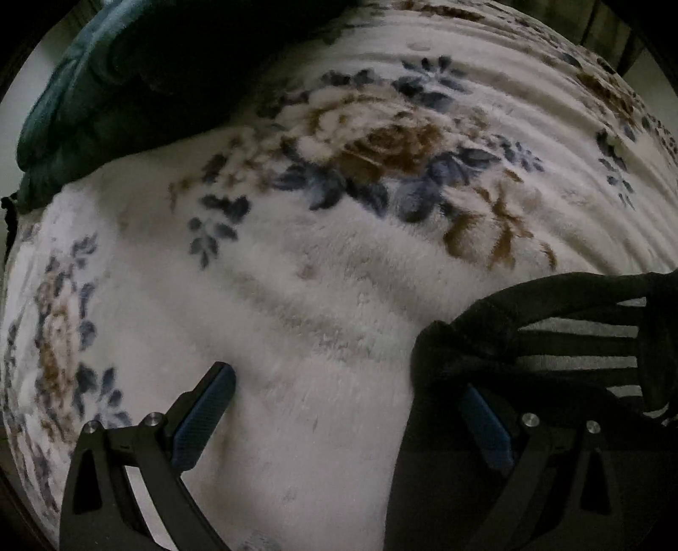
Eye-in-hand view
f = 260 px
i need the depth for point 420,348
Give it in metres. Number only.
0.104
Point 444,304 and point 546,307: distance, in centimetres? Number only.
5.5
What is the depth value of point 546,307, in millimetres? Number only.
96
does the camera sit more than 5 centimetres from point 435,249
Yes
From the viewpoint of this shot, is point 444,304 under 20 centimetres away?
Yes
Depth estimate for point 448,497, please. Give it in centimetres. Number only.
7.6
